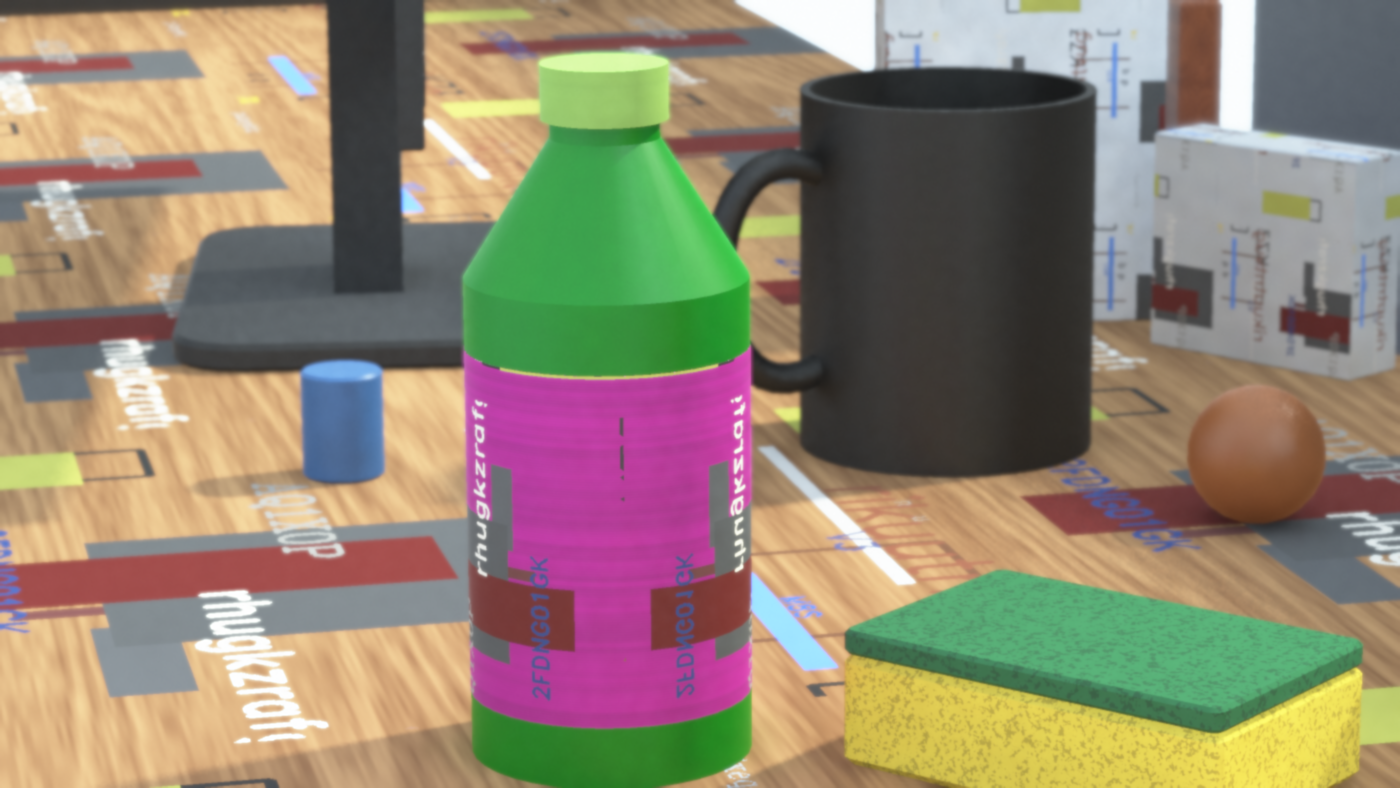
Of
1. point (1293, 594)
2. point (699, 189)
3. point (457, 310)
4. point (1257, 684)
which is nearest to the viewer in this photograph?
point (1257, 684)

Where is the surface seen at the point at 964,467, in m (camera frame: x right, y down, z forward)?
(0.080, 0.022, 1.178)

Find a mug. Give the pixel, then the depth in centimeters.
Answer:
(938, 268), 116.4 centimeters

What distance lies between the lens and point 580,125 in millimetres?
885

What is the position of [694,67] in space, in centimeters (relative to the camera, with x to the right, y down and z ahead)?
(-0.3, -16.7, 199.7)

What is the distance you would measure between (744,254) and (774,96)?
0.395m

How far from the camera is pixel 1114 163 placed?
138.1cm

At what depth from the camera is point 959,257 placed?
1163mm

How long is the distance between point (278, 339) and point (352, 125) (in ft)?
0.327

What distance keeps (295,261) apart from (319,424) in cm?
29.5

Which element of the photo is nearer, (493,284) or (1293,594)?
(493,284)

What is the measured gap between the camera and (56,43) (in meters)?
2.097

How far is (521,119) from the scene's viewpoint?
1839 mm

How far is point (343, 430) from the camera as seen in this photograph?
1172mm

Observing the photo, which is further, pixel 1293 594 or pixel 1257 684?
pixel 1293 594

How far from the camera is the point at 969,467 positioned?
46.38 inches

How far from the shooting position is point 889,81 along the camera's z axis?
4.057 feet

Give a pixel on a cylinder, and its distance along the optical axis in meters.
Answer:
(342, 422), 1.171 meters

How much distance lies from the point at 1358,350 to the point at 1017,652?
0.440 m
